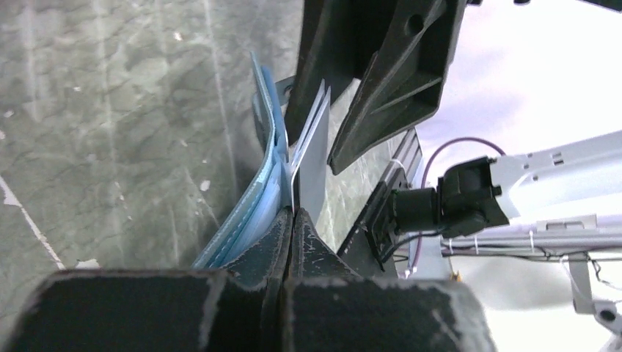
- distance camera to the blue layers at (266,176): 0.115 metres
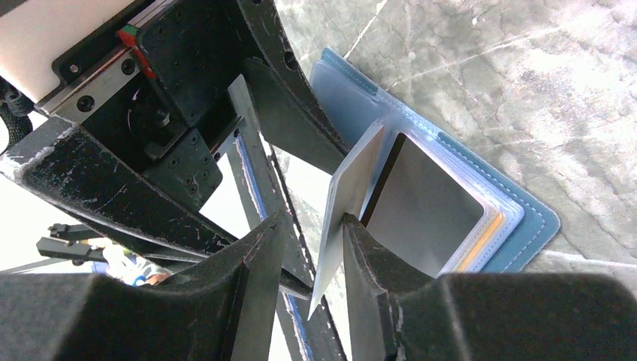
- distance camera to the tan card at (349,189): 0.152 metres
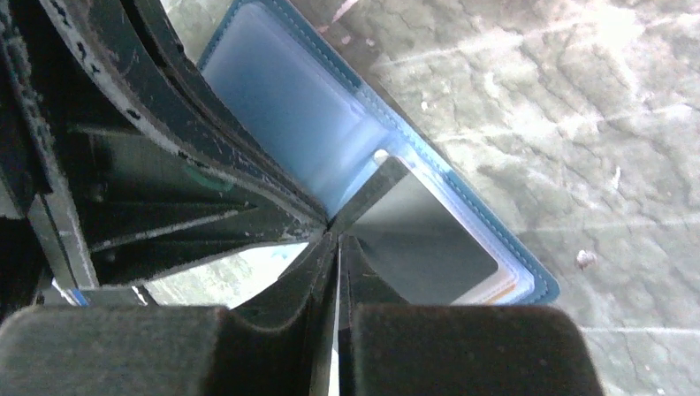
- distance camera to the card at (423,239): 0.145 metres
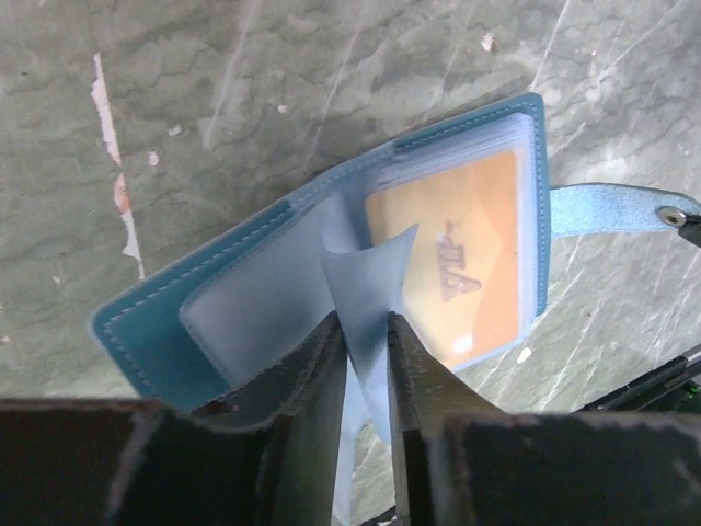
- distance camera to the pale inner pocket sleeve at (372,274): 0.139 metres
